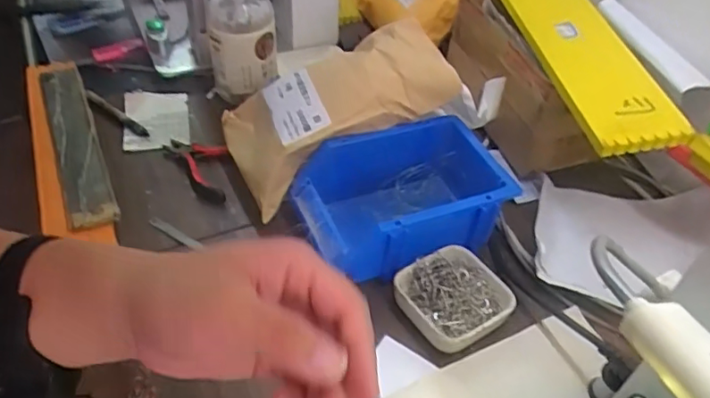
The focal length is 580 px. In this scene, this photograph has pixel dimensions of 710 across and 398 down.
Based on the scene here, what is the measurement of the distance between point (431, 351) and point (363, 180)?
189 mm

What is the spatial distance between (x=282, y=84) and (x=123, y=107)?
0.220m

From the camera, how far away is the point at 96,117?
0.661 m

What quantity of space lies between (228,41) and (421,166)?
257 mm

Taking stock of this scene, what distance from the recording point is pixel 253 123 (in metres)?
0.597

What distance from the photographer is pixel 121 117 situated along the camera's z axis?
664mm

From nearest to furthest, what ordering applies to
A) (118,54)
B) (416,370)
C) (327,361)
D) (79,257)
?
(327,361) < (79,257) < (416,370) < (118,54)

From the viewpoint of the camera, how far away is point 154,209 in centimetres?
58.0

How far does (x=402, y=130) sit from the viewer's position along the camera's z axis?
0.573 meters

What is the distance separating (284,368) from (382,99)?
1.124 feet

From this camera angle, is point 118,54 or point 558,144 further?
point 118,54

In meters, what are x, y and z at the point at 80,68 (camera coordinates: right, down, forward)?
(-0.341, -0.163, 0.724)

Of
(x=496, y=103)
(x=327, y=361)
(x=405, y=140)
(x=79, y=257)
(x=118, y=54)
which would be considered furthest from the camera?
(x=118, y=54)

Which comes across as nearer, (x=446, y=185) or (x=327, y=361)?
(x=327, y=361)

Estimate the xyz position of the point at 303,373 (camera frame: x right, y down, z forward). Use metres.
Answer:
(-0.023, 0.078, 0.260)

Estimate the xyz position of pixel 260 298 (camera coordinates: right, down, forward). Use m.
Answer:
(-0.044, 0.046, 0.271)

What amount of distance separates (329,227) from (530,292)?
0.602 ft

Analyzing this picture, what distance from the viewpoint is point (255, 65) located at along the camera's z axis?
0.680 m

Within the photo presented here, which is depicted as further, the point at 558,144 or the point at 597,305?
the point at 558,144

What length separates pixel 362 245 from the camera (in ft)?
1.651

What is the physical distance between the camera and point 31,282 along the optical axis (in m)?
0.319

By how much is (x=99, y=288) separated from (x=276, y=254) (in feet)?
0.311

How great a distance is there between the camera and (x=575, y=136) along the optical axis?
2.015 ft
